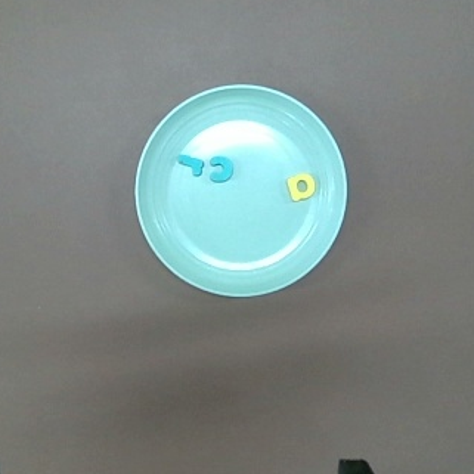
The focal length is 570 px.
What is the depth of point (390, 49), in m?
0.540
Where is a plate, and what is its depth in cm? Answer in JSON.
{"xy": [232, 242], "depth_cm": 55.9}
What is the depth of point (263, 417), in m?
0.589
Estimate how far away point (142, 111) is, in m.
0.547
